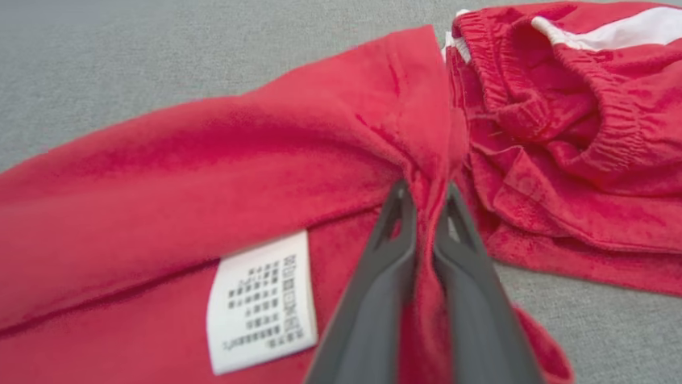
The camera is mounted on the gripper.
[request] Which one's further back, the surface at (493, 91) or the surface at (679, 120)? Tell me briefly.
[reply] Farther: the surface at (493, 91)
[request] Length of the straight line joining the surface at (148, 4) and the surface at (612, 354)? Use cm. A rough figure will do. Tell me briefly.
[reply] Just about 38 cm.
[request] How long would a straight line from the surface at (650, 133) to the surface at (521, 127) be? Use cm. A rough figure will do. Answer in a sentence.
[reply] My estimate is 5 cm.
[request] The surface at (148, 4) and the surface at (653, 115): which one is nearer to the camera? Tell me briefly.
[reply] Closer: the surface at (653, 115)
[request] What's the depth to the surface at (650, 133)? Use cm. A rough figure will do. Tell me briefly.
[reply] Close to 13 cm.
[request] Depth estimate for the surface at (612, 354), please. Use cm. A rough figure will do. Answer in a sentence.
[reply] The surface at (612, 354) sits about 14 cm away.
